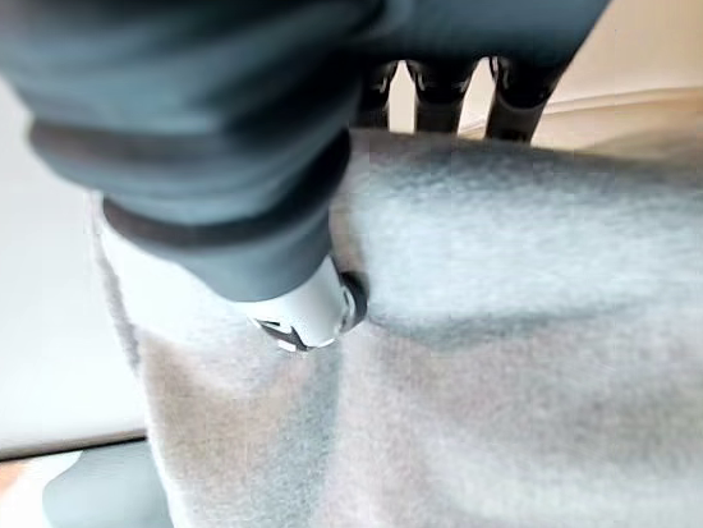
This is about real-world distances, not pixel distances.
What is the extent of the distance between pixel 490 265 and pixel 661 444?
0.240 ft

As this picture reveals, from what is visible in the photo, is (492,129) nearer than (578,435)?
No

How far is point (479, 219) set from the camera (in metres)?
0.114

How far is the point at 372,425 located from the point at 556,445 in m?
0.057

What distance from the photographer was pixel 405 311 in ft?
0.435

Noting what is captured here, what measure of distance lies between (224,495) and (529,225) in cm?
12.5

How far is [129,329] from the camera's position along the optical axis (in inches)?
5.90

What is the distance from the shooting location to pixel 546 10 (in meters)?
0.070

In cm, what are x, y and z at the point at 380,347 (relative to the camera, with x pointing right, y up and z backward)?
(1.0, -2.9, -13.8)

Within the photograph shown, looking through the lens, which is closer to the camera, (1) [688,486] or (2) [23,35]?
(2) [23,35]

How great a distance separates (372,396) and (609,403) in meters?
0.073

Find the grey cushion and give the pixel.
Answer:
[536, 331]

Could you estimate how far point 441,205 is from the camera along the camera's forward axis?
0.114m

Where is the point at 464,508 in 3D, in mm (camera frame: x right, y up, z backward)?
(36, -78, -127)

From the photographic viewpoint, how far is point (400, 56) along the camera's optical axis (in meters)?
0.080

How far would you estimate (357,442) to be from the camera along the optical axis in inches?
5.34

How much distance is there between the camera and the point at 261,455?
0.132 m
